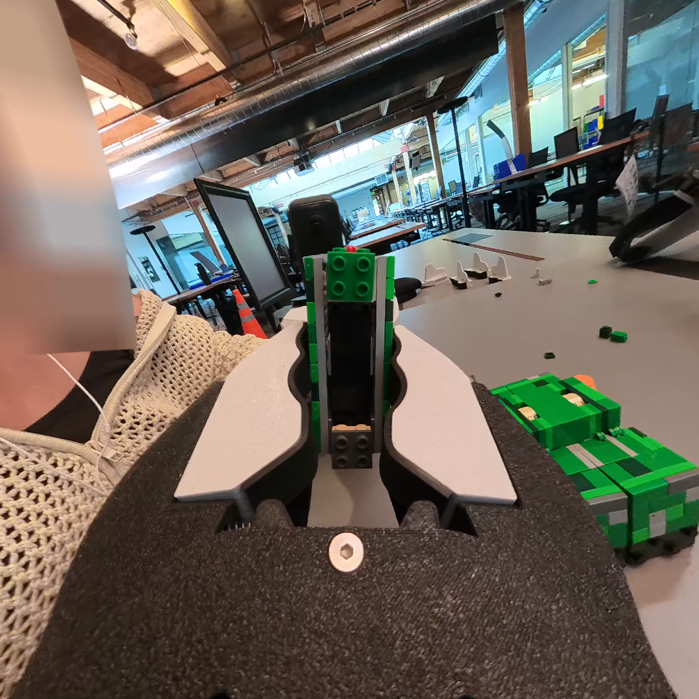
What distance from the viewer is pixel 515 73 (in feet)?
12.906

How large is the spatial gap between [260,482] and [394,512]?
174 mm

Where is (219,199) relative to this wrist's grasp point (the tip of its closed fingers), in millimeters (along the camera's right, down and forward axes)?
(-308, -344, 550)

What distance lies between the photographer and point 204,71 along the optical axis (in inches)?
158.59

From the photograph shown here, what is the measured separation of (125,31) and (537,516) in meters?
5.192

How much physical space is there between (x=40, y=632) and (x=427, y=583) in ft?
0.950

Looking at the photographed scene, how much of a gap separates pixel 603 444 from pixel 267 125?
562.7cm

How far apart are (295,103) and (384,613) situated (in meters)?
5.629

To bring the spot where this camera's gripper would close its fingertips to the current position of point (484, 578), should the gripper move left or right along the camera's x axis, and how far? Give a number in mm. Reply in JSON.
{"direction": "right", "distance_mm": 21}

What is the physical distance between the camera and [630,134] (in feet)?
8.602

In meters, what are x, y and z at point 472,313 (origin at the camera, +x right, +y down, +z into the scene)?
(0.199, -0.059, 0.475)

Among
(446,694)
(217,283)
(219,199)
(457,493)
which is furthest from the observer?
(217,283)

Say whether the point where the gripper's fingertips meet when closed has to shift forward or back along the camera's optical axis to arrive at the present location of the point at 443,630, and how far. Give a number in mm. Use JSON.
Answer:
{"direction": "back", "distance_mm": 102}

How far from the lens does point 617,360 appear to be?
27.2cm

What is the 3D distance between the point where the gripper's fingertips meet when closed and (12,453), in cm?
26.1

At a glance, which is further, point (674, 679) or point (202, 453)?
point (674, 679)

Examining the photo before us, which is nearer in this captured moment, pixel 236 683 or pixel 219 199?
pixel 236 683

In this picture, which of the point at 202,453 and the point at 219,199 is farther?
the point at 219,199

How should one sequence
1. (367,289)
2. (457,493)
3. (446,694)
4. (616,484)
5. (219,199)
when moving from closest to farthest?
1. (446,694)
2. (457,493)
3. (367,289)
4. (616,484)
5. (219,199)

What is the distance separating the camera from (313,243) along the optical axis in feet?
0.861

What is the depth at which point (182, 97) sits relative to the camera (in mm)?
4118

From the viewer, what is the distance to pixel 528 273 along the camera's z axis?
0.554m

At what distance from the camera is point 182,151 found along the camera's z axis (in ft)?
14.880

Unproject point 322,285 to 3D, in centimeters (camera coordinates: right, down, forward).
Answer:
(-1.0, -2.3, 10.6)

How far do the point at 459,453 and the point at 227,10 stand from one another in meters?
5.191

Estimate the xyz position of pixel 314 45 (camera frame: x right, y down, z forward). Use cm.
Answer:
(-45.6, -398.3, 384.5)

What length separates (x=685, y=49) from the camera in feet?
10.775
